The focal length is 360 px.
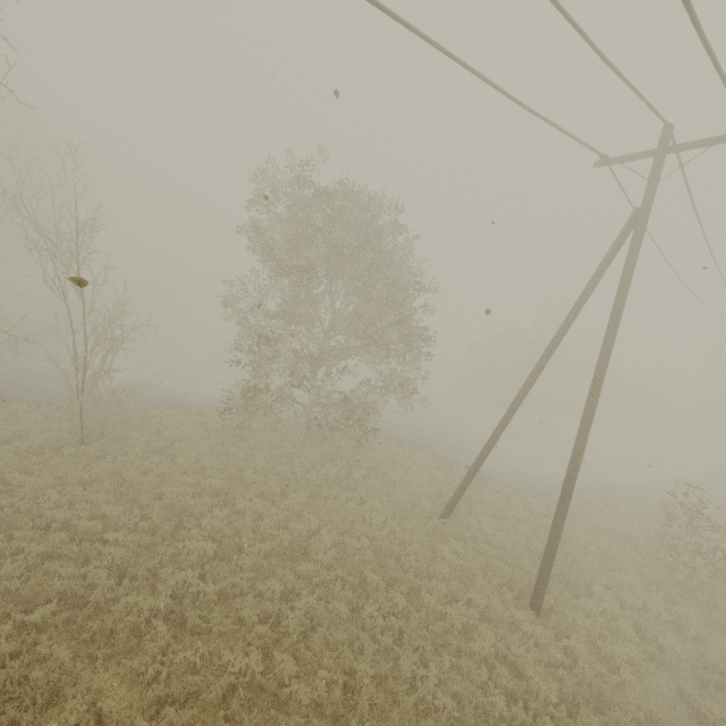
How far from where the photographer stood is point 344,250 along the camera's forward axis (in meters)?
12.5

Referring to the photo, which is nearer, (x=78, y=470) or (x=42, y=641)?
(x=42, y=641)

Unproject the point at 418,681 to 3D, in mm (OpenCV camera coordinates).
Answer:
(1115, 6451, 7359)

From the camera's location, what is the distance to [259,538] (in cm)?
1059

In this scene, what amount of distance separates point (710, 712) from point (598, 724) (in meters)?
2.99

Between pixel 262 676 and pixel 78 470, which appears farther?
pixel 78 470

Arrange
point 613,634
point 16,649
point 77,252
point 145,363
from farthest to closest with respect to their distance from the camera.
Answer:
point 145,363 → point 77,252 → point 613,634 → point 16,649

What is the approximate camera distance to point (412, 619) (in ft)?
27.6

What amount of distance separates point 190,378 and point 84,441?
32.8 feet

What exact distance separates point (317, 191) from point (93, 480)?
11.6 metres

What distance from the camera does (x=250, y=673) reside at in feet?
22.6

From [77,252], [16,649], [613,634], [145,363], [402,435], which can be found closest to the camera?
[16,649]

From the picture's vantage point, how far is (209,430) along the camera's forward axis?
15.9 m

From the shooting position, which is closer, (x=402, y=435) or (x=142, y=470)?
(x=142, y=470)

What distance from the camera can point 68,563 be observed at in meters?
8.51

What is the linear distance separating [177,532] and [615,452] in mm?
28379
